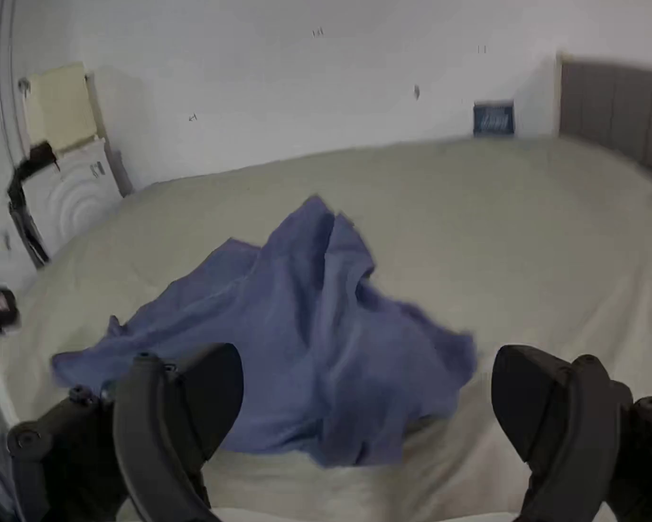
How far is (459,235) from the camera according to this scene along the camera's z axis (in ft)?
1.267

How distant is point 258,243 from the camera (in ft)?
1.622

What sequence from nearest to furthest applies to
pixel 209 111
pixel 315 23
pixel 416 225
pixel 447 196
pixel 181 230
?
pixel 416 225
pixel 447 196
pixel 181 230
pixel 315 23
pixel 209 111

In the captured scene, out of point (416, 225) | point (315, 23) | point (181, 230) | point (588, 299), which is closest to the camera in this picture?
point (588, 299)

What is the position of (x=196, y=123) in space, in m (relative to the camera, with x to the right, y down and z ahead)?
(-0.619, -0.592, 1.048)

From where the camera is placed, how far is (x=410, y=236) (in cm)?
41.5

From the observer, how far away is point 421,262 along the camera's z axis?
360mm

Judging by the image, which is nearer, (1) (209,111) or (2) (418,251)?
(2) (418,251)

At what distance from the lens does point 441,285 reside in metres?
0.320

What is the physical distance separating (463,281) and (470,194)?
25.4 centimetres

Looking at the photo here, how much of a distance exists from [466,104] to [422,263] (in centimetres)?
83.6

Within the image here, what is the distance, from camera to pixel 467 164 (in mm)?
601

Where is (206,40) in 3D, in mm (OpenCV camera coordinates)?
(-550, -872, 806)

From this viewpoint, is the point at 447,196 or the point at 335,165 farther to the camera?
the point at 335,165

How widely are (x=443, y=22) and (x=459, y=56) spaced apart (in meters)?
0.143

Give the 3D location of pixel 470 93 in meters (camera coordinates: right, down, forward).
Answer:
(0.530, -0.624, 0.773)

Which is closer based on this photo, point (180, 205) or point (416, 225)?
point (416, 225)

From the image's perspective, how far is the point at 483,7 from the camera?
548mm

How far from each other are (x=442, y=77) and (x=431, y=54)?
0.096 metres

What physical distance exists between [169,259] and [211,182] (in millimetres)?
550

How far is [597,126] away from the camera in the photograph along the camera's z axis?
44.6 cm

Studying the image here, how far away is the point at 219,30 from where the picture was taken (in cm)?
77.3

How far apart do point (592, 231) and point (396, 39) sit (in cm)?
88.9
